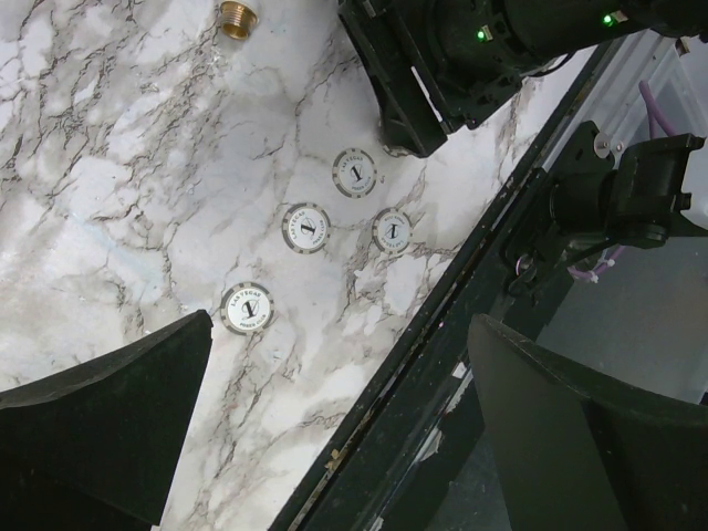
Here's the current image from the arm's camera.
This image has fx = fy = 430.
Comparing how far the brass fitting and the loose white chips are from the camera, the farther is the loose white chips.
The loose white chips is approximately 3.7 centimeters in width.
